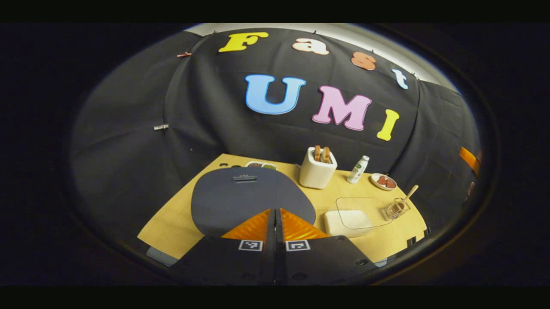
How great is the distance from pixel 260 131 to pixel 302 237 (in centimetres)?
75.8

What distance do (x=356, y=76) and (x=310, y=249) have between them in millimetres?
954

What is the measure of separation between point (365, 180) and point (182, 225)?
3.159 feet

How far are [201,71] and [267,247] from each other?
3.054 ft

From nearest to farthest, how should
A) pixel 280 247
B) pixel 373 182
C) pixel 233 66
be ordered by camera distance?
pixel 280 247 → pixel 233 66 → pixel 373 182

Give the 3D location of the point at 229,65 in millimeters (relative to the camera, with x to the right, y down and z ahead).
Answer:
(-261, -588, 586)

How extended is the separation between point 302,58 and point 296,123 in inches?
17.89

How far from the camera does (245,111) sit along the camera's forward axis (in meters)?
0.74

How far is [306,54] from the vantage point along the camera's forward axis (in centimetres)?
56.1

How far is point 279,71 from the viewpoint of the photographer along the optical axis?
0.62 meters

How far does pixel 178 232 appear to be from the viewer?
0.28m

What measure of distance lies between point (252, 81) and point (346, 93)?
1.816 feet

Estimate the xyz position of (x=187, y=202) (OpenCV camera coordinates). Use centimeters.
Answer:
(-33.1, 20.0, 40.8)

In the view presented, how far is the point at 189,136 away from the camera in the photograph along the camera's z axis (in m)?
0.80

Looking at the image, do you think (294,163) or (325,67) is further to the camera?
(294,163)

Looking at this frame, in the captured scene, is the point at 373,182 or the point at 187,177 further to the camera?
the point at 187,177

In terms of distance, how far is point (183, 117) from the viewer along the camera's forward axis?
726 millimetres

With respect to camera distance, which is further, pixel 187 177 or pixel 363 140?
pixel 187 177

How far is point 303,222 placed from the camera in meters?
0.10

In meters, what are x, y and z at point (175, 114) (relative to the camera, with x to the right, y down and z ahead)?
(-0.675, -0.320, 0.704)

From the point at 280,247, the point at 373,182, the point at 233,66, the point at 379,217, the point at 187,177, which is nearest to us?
the point at 280,247

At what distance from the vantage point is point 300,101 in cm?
70.6

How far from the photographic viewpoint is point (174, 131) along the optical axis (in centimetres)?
76.5
